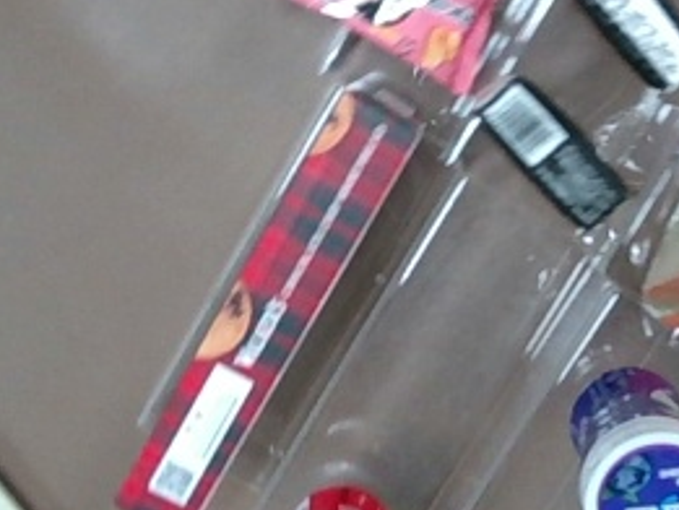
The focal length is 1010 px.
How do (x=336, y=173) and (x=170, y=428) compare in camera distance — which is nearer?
(x=336, y=173)

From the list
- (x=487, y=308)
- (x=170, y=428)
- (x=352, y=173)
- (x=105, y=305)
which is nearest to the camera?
(x=352, y=173)

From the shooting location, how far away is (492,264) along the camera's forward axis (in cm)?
56.8

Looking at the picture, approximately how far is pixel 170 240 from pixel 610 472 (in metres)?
0.33

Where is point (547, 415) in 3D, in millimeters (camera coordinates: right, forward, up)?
(123, 584, -94)

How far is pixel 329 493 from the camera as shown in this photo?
1.702 feet

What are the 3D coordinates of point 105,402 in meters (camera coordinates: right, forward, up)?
(-0.136, 0.631, -0.087)

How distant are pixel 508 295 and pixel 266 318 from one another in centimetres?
15.3

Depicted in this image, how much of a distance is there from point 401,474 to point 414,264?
0.13 meters

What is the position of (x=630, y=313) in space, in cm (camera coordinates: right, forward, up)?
(16.8, 56.3, -3.4)

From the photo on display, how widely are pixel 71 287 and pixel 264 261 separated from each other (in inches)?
7.10

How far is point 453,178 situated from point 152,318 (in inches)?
7.78

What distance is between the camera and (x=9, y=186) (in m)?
0.61

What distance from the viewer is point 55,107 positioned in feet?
1.96

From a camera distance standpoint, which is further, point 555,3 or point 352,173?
point 555,3

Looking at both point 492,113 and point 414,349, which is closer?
point 492,113

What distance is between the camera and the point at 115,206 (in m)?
0.60

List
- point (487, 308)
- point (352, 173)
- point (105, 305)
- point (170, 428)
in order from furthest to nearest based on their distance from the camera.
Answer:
1. point (105, 305)
2. point (487, 308)
3. point (170, 428)
4. point (352, 173)

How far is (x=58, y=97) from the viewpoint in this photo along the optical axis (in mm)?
596

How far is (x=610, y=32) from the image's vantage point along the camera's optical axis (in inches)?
16.19

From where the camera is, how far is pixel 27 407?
63.8 centimetres

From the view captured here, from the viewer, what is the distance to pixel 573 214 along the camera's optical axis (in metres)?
0.43

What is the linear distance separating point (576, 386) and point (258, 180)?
0.22m
